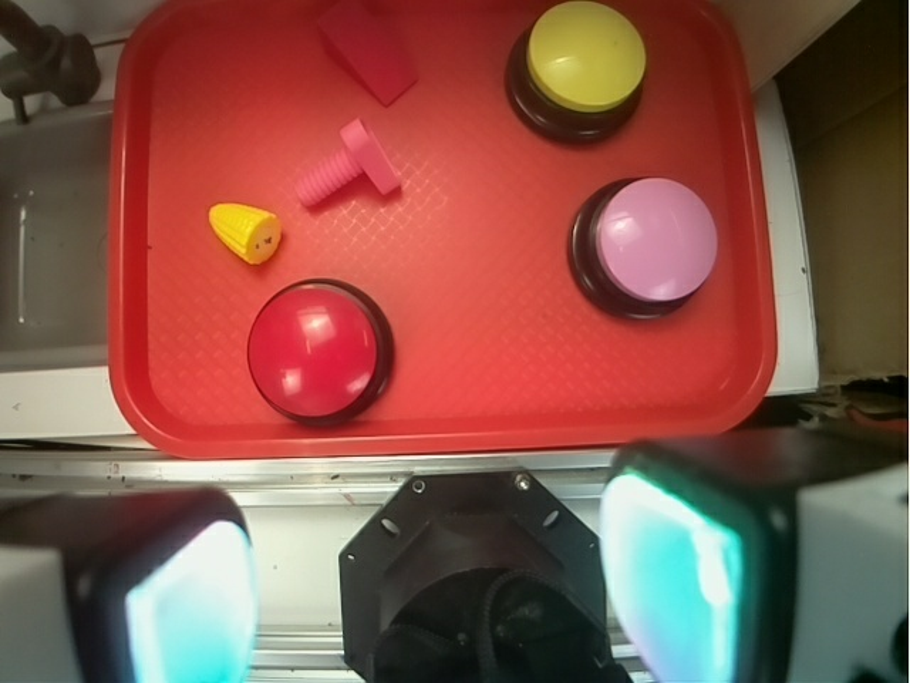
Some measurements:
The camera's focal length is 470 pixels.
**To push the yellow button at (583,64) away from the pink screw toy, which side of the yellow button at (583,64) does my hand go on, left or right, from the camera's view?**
left

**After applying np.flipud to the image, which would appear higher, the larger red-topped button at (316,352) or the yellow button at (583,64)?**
the larger red-topped button

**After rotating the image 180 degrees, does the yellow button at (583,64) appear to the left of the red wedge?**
yes

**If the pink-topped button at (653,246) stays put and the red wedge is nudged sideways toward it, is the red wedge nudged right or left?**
right

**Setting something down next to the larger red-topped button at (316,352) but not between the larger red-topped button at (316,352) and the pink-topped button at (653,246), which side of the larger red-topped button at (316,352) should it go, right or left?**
left

